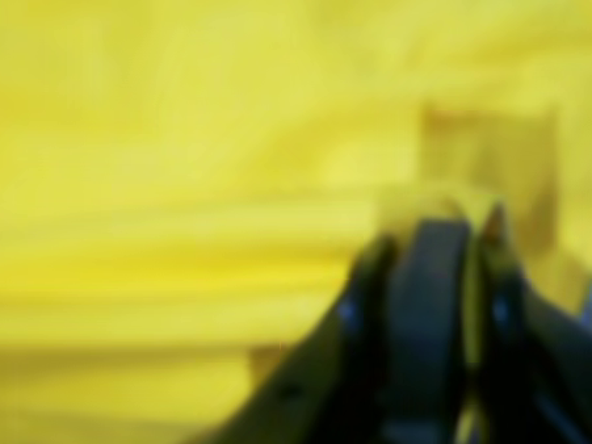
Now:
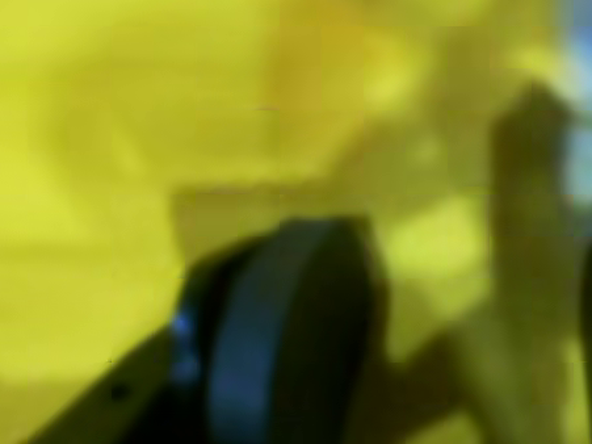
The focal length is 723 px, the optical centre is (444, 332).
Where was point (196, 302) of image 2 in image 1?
on the gripper
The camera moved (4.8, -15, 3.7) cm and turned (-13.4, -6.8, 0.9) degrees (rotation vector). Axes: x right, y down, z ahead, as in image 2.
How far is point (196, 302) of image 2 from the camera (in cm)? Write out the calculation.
Match in image 1: it moves with the camera, so can't triangulate
Depth by eye ≈ 8.6 cm
